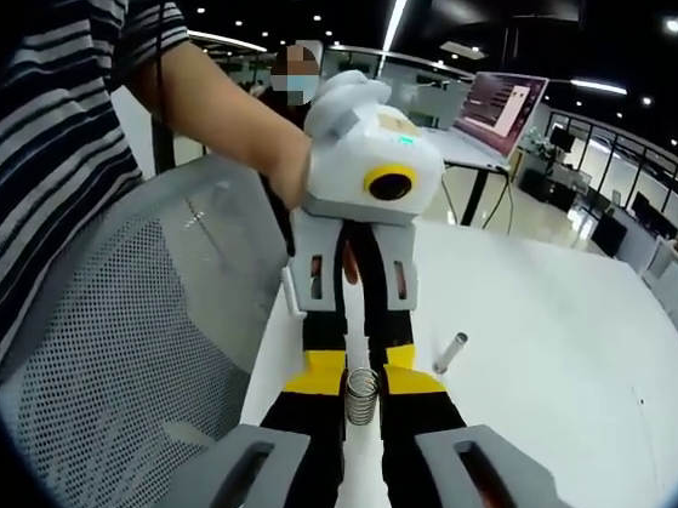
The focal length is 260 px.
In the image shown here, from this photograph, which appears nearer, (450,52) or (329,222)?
(329,222)

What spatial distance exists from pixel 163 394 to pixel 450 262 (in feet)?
1.435

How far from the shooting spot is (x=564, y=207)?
11.224 ft

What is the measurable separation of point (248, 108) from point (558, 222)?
4629 millimetres

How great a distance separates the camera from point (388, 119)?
0.387 ft

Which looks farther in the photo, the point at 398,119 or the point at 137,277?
the point at 137,277

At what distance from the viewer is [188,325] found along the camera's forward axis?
0.678 feet

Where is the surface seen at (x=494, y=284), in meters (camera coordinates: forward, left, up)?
(0.370, -0.257, -0.050)

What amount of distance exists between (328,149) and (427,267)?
0.312 meters

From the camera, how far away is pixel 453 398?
210mm

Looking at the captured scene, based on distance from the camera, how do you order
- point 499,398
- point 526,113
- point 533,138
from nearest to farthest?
point 499,398 < point 526,113 < point 533,138

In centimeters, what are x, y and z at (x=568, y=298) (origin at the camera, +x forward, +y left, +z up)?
(34.9, -44.7, -8.7)

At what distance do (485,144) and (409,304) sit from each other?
1.893 ft

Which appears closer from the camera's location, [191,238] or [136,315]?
[136,315]

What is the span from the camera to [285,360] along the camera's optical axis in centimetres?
23.9

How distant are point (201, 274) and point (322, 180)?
17.9cm

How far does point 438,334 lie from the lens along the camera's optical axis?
0.281 m

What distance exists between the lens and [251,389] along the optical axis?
0.679 ft

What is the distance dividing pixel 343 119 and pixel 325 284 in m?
0.093

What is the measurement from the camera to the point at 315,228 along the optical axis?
6.13 inches

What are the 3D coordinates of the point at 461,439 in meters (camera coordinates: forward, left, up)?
(0.048, -0.031, -0.048)

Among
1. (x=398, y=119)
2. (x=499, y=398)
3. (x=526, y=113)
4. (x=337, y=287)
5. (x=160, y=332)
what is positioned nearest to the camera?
(x=398, y=119)

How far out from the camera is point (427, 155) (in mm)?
116
